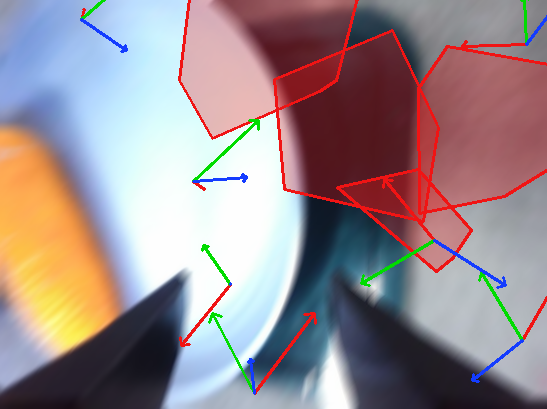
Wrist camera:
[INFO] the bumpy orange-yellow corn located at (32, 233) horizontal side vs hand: left
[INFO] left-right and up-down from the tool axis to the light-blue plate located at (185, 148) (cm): left: 3; up: 2
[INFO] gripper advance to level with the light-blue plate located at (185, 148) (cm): 9
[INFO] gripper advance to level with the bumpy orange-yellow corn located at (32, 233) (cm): 8
